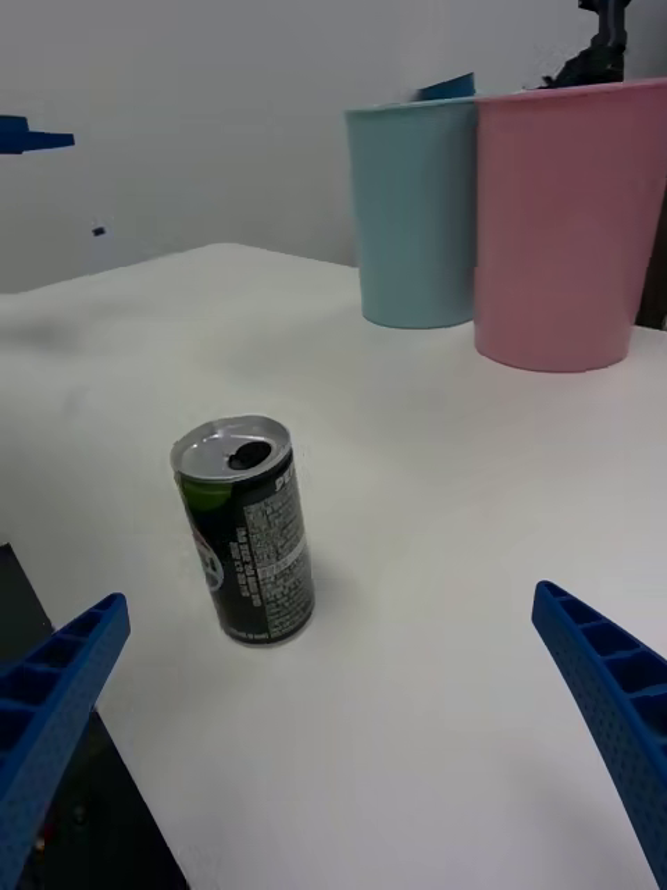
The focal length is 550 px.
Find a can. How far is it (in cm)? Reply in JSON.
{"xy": [249, 531], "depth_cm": 23.2}
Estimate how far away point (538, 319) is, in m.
0.479
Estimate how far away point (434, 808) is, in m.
0.201
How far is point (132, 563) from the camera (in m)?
0.332
